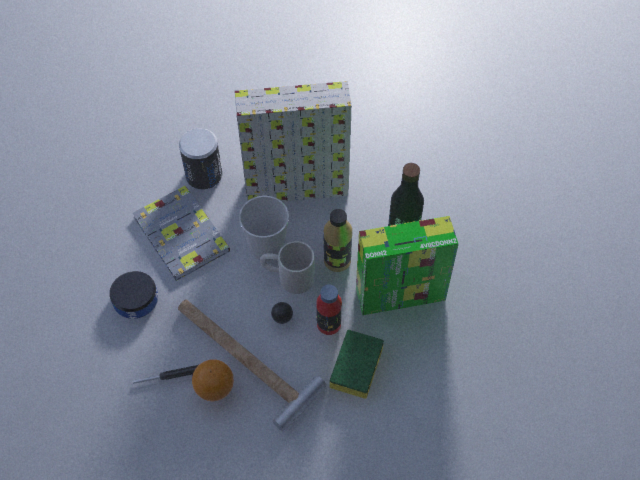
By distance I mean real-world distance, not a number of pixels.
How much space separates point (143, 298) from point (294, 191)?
1.180 ft

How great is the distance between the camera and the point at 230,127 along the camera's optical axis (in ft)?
6.439

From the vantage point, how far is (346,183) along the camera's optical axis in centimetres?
183.4

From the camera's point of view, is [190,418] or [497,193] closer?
[190,418]

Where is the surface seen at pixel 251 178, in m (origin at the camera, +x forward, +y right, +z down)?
(1.786, -0.130, -0.116)

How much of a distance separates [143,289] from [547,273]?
0.752 meters

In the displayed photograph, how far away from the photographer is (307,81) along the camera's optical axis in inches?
79.83

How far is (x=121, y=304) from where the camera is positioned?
1.705 metres

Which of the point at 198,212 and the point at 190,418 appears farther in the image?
the point at 198,212

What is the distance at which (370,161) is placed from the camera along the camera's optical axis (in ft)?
6.282

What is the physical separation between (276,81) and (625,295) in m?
0.842

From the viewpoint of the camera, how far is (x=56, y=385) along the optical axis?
5.449 ft

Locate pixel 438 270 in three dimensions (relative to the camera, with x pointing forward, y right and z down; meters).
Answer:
(1.640, 0.206, 0.053)

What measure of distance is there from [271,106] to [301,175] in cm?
19.9

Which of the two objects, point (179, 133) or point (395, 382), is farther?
point (179, 133)

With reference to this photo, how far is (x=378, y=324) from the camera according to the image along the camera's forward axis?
1721mm

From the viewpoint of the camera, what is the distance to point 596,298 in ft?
5.731
